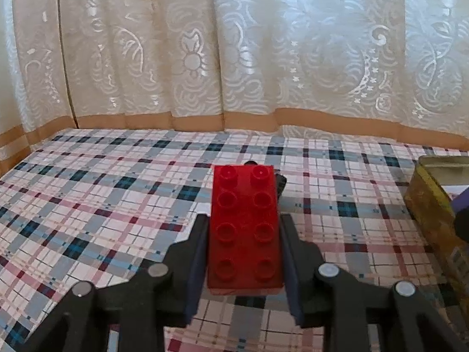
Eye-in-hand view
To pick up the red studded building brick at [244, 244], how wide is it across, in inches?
1.1
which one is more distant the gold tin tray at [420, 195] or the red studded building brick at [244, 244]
gold tin tray
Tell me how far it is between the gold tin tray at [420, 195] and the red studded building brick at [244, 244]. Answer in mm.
215
